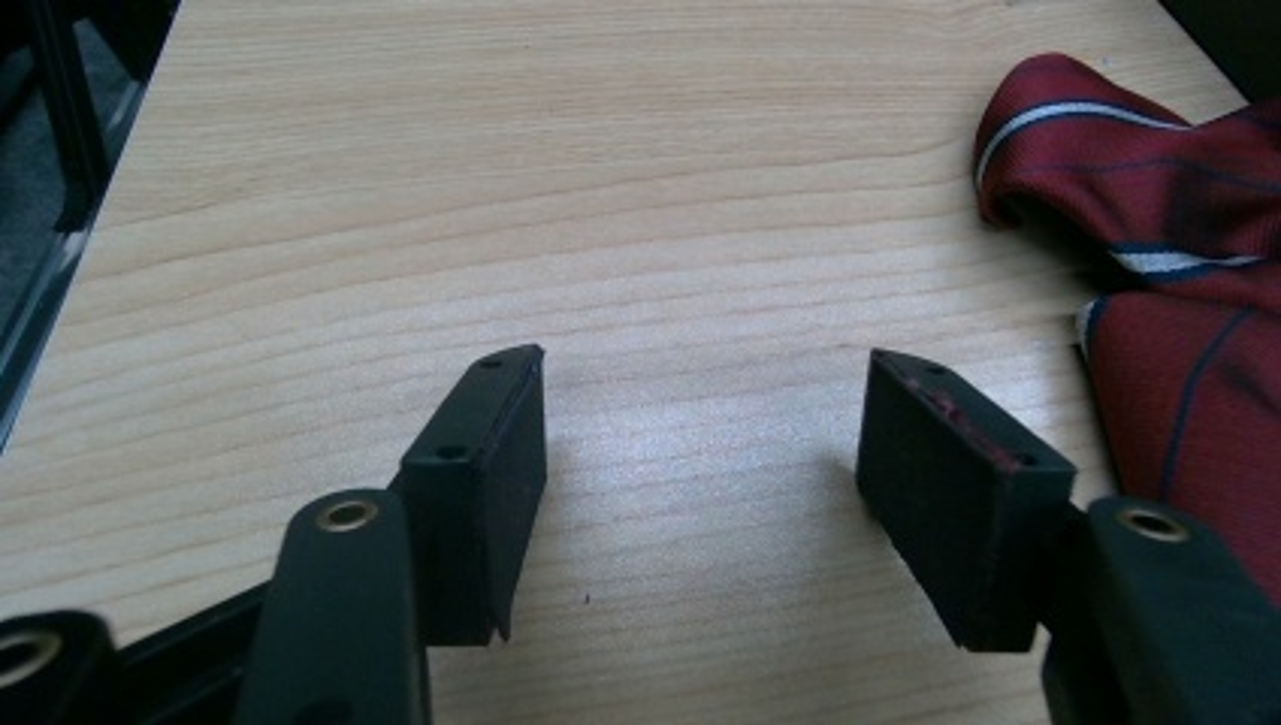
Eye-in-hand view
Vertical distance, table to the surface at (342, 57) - 0.0 cm
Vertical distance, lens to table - 10.4 cm
